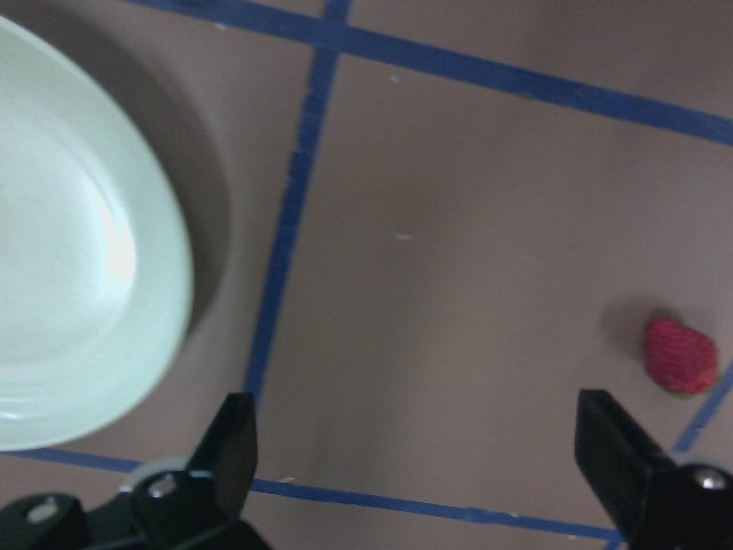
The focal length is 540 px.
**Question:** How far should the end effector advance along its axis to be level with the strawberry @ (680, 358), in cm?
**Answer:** 8.7 centimeters.

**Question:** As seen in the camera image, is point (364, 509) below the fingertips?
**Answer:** Yes.

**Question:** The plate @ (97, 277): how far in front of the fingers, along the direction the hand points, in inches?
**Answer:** 3.0 inches.

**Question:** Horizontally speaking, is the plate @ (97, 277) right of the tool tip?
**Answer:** No.

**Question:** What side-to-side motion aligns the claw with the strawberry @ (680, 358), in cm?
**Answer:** 12.6 centimeters to the right.

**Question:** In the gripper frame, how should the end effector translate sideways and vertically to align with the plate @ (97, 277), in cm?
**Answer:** 13.4 centimeters to the left; 2.1 centimeters up.

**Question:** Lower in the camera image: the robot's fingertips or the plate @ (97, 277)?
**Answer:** The robot's fingertips.

